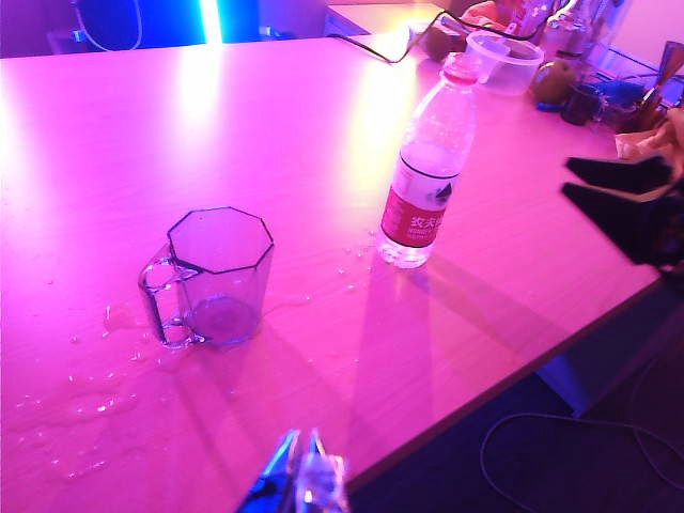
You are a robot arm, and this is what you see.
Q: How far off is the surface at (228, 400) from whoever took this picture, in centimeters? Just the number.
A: 39.9
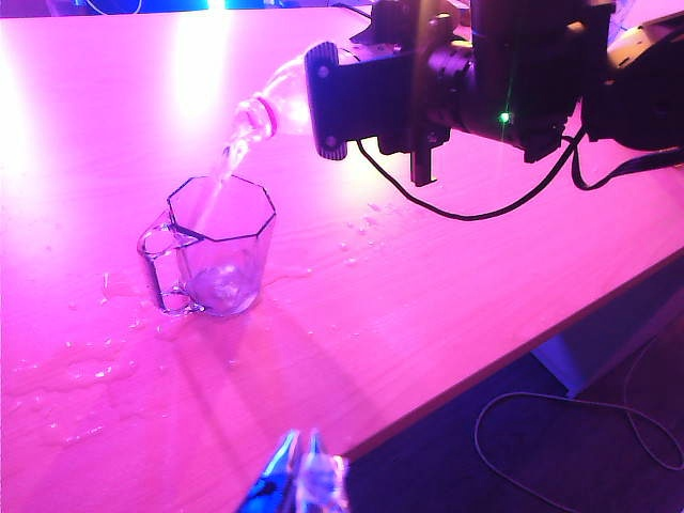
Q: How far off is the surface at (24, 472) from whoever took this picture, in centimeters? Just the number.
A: 31.6
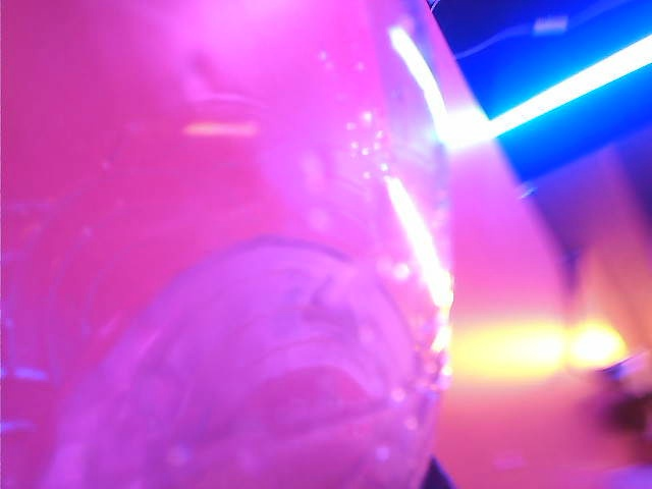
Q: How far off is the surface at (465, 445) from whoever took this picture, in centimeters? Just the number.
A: 41.6
